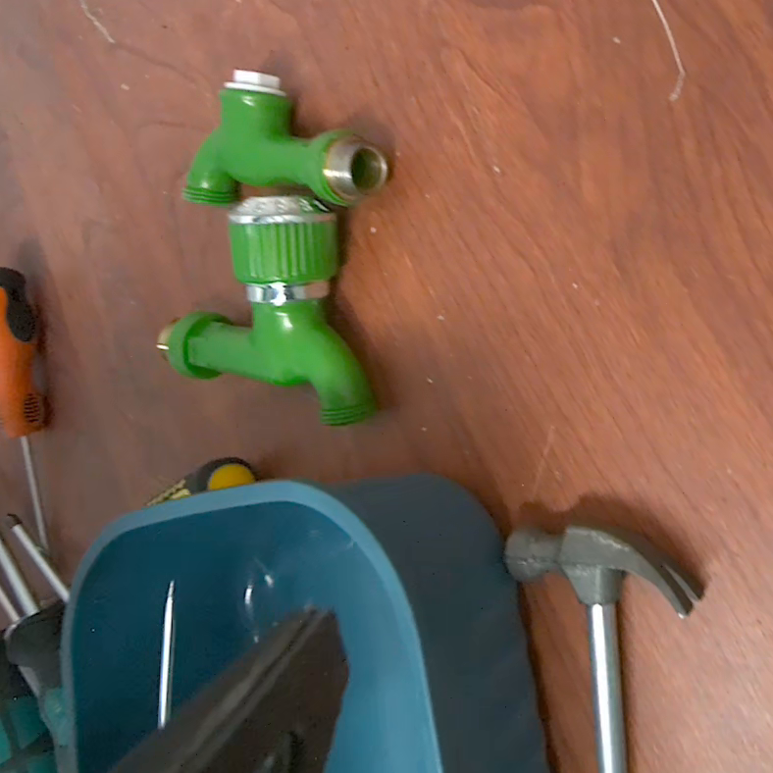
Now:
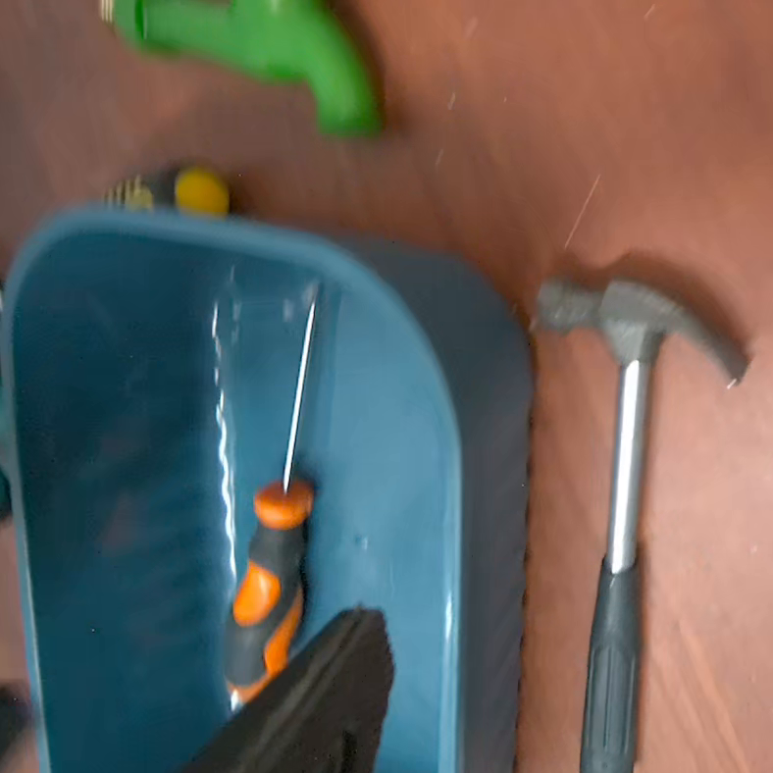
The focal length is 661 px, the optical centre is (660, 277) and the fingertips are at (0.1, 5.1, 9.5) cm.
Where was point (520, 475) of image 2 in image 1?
[528, 718]
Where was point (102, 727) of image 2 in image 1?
out of view
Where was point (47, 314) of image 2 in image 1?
[102, 604]
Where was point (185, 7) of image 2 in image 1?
[219, 339]
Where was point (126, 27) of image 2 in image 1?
[176, 361]
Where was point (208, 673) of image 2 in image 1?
out of view
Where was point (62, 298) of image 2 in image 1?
[118, 589]
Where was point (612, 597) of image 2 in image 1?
out of view
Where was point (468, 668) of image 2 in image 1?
out of view
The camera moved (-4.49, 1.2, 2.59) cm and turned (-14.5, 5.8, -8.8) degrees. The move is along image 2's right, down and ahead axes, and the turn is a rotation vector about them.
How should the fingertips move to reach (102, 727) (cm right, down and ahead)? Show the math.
Same point in image 1: out of view, so can't triangulate
Estimated depth ≈ 22.5 cm
Right of the camera ≈ -19.0 cm
Down from the camera ≈ 14.4 cm
Offset = (right, down, depth) − fingertips = (-19.0, 14.4, 22.5) − (0.1, 5.1, 9.5) = (-19.1, 9.3, 13.0) cm
Between the fingers? no
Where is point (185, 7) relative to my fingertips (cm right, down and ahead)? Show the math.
Same point in image 1: (219, 339)
Lens distortion: small, but non-square pixels can throw off triangulation
Estimated depth ≈ 21.4 cm
Right of the camera ≈ -15.4 cm
Down from the camera ≈ -8.2 cm
Offset = (right, down, depth) − fingertips = (-15.4, -8.2, 21.4) − (0.1, 5.1, 9.5) = (-15.5, -13.3, 11.9) cm
Between the fingers? no
